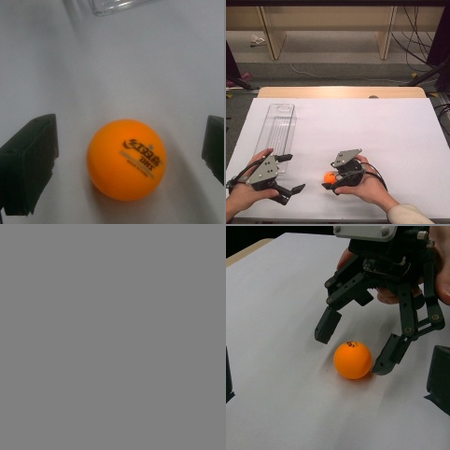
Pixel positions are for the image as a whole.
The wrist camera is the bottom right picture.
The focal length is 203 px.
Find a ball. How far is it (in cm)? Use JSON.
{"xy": [353, 360], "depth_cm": 19.9}
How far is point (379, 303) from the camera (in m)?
0.334
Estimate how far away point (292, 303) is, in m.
0.354
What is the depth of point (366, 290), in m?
0.236
